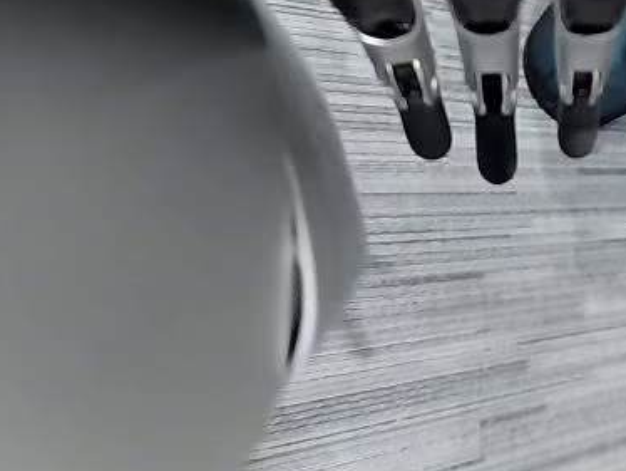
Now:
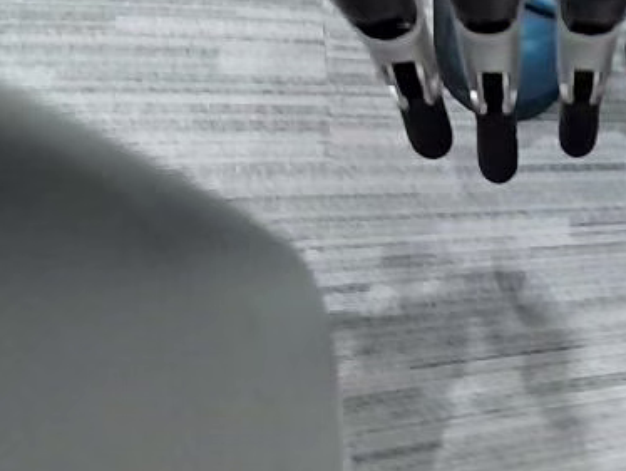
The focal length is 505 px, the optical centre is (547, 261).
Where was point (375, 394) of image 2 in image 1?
[492, 366]
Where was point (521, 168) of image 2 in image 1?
[592, 171]
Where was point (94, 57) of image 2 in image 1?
hidden
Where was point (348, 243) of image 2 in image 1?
[465, 236]
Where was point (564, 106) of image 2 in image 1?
on the gripper
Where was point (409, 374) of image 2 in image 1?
[517, 349]
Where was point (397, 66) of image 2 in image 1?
on the gripper
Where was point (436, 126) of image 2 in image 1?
on the gripper
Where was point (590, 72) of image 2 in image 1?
on the gripper
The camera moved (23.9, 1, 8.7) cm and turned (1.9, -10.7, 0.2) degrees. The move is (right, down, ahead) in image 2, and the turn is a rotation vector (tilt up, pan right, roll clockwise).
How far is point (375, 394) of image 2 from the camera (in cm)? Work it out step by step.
Same point in image 1: (492, 366)
Lens distortion: small
Corrected for the turn = (492, 366) rotated by (-1.9, 10.7, -0.2) degrees = (587, 383)
Disparity in x = 587 − 375 = 212 px
Pixels from centre = 587 − 547 = 40 px
Depth = (focal length × move right − pixels from centre × move ahead) / disparity = (505 × 23.9 − 40 × 8.7) / 212 = (12069.5 − 348) / 212 = 11721.5 / 212 = 55.3 cm
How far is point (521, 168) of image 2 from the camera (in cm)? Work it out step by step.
Same point in image 1: (592, 171)
Lens distortion: small
Corrected for the turn = (592, 171) rotated by (-1.9, 10.7, -0.2) degrees = (689, 185)
Disparity in x = 689 − 521 = 168 px
Pixels from centre = 689 − 547 = 142 px
Depth = (focal length × move right − pixels from centre × move ahead) / disparity = (505 × 23.9 − 142 × 8.7) / 168 = (12069.5 − 1235.4) / 168 = 10834.1 / 168 = 64.5 cm
